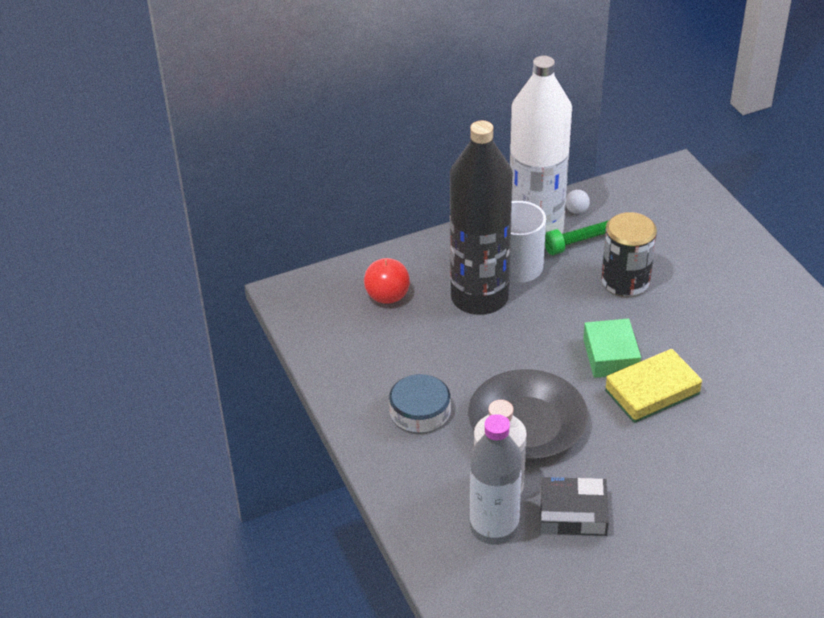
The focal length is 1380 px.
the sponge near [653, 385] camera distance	1.91 m
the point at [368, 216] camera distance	2.54 m
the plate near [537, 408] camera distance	1.92 m
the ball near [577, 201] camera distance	2.20 m
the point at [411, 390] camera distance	1.90 m
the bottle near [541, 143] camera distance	2.03 m
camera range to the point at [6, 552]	2.92 m
